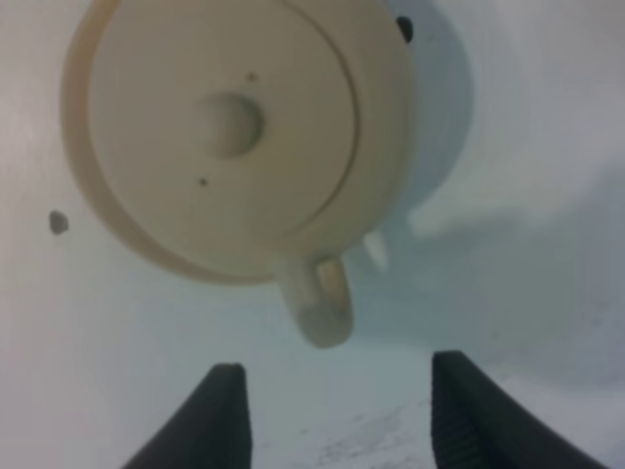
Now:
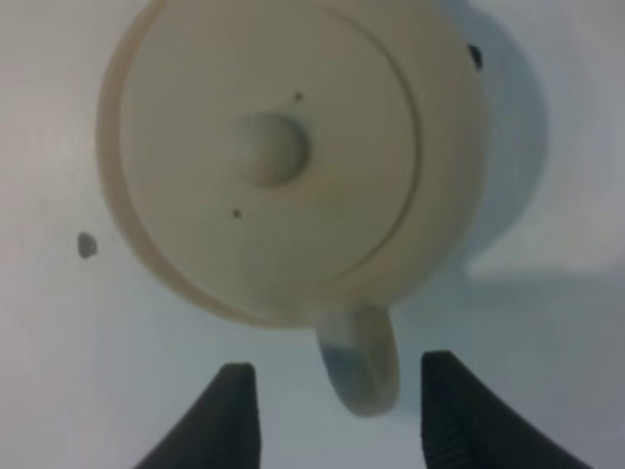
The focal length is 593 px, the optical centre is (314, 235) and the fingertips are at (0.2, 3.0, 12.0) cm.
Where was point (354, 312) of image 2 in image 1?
[310, 259]
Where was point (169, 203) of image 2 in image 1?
[141, 176]
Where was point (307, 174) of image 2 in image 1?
[262, 144]
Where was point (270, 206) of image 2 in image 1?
[234, 171]
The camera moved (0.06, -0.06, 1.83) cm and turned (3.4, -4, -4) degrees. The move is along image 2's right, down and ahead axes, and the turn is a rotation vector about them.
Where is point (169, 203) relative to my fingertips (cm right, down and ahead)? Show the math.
In image 1: (141, 176)
Lens distortion: small
Without the rotation = (141, 176) rotated by (-3.4, 4, 4) degrees = (189, 202)
Disparity in x = 189 - 169 = 20 px
Pixels from centre = 189 - 314 = -125 px
Depth = (focal length × move right - pixels from centre × move ahead) / disparity = (593 × 0.06 - (-125) × 1.83) / 20 = (35.58 - (-228.75)) / 20 = 264.33 / 20 = 13.2 cm
Right of the camera = (x - centre x) × depth / focal length = (169 - 314) × 13.2 / 593 = -3.2 cm
Down from the camera = (y - centre y) × depth / focal length = (203 - 235) × 13.2 / 593 = -0.7 cm
Offset = (right, down, depth) - fingertips = (-3.2, -0.7, 13.2) - (0.2, 3.0, 12.0) = (-3.4, -3.7, 1.2) cm
Between the fingers? no
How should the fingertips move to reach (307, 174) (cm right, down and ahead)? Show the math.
In image 1: (262, 144)
Lens distortion: small
Without the rotation = (262, 144) rotated by (-3.4, 4, 4) degrees = (309, 178)
Disparity in y = 178 - 174 = 4 px, too small to triangulate
Depth ≈ 12.5 cm
Right of the camera = (x - centre x) × depth / focal length = (307 - 314) × 12.5 / 593 = -0.1 cm
Down from the camera = (y - centre y) × depth / focal length = (174 - 235) × 12.5 / 593 = -1.3 cm
Offset = (right, down, depth) - fingertips = (-0.1, -1.3, 12.5) - (0.2, 3.0, 12.0) = (-0.3, -4.3, 0.5) cm
Between the fingers? no
